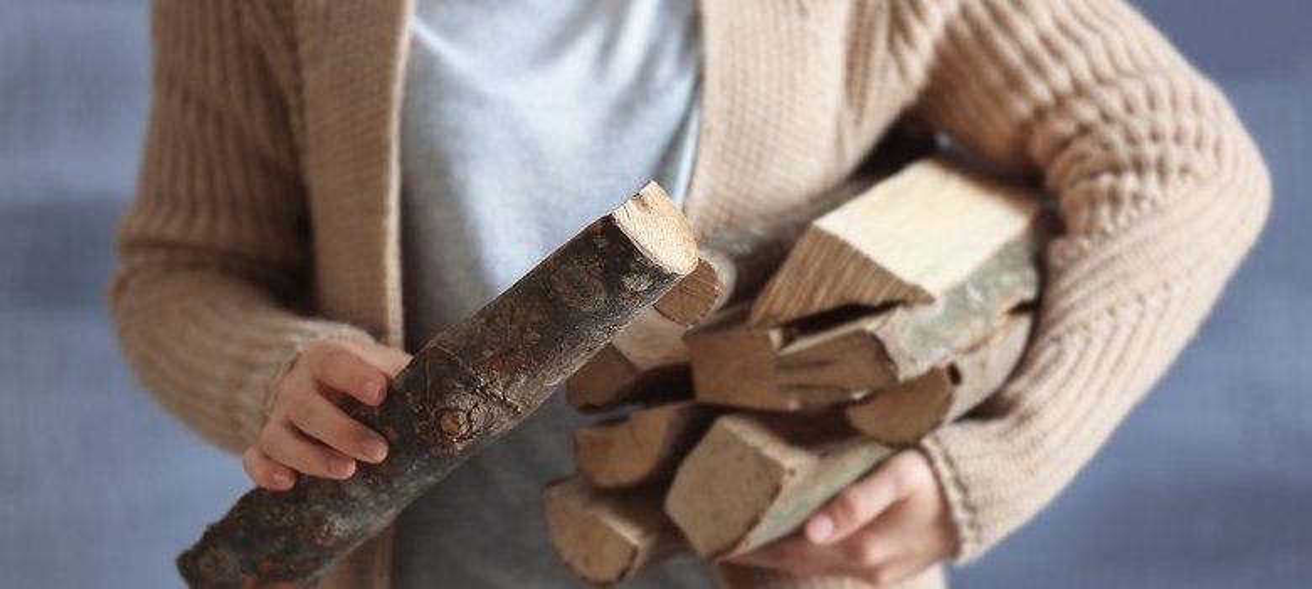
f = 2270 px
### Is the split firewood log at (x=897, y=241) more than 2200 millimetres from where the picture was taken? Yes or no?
no

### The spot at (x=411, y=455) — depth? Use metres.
Around 1.152 metres.

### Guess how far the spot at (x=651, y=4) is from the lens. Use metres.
Maybe 1.375 metres.

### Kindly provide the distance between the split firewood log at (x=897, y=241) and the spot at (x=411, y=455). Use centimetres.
approx 30.1 centimetres

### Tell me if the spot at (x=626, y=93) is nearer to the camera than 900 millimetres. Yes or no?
no

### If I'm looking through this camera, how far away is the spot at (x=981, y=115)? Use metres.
The spot at (x=981, y=115) sits about 1.402 metres away.

